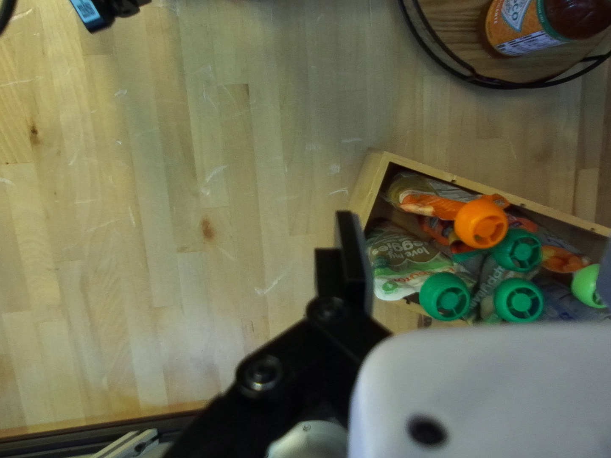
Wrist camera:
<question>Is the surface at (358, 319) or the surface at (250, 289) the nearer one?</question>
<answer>The surface at (358, 319)</answer>
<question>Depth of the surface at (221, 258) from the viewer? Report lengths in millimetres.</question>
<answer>445 millimetres</answer>
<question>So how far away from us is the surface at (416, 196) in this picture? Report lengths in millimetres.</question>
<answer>345 millimetres</answer>
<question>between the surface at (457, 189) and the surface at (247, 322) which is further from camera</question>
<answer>The surface at (247, 322)</answer>
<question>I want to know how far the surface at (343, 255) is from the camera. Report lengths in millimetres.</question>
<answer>136 millimetres</answer>
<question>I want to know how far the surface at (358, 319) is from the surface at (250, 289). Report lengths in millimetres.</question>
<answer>355 millimetres</answer>
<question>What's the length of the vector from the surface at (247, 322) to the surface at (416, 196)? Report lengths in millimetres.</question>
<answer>225 millimetres</answer>
